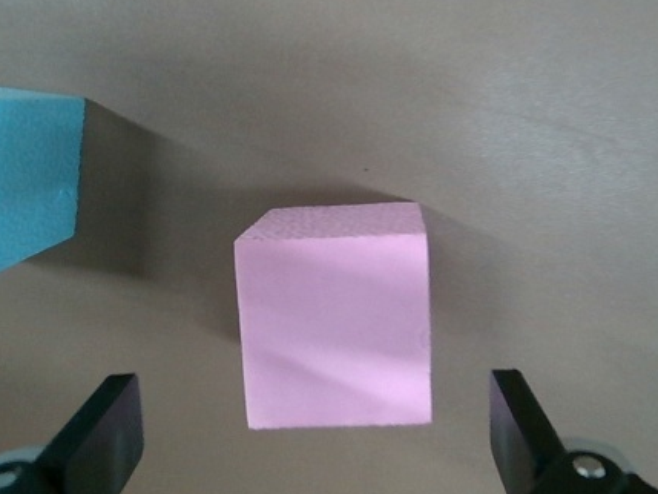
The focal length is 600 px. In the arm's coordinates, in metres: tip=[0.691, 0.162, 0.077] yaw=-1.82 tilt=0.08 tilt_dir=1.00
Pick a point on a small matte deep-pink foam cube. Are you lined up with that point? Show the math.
Small matte deep-pink foam cube: at (330, 276)
Spot straight below the gripper: (324, 354)
Gap right in the picture ≈ 0.002 m
Gap up in the picture ≈ 0.024 m
Picture right, in the arm's axes = (cos(yaw), sin(yaw)) = (cos(-1.82), sin(-1.82)) = (-0.247, -0.969)
Picture up, in the arm's axes = (-sin(yaw), cos(yaw)) = (0.969, -0.247)
Move = gap right * picture right + gap up * picture up = 0.002 * (-0.247, -0.969) + 0.024 * (0.969, -0.247) = (0.023, -0.008) m
Target = tip + move = (0.691, 0.162) + (0.023, -0.008) = (0.714, 0.154) m
Distance to move = sqrt(0.023^2 + (-0.008)^2) = 0.024 m
Lined up (within 0.02 m)? 0.024 >= 0.02, so no
